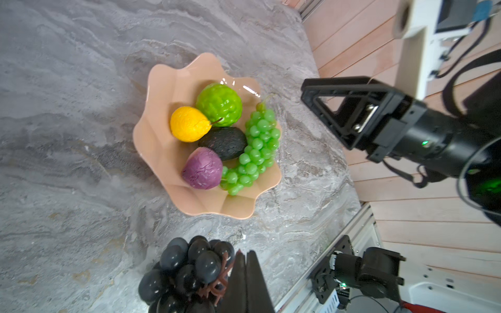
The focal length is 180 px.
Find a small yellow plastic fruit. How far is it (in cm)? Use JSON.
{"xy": [190, 124], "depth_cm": 25.7}
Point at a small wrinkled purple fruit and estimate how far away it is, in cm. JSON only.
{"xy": [203, 168], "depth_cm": 24.2}
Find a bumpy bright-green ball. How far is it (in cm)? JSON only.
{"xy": [219, 105], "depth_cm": 27.0}
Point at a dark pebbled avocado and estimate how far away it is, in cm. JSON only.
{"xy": [224, 142], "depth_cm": 28.8}
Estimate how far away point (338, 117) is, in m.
0.21
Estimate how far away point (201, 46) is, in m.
0.36
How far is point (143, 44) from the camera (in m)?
0.30
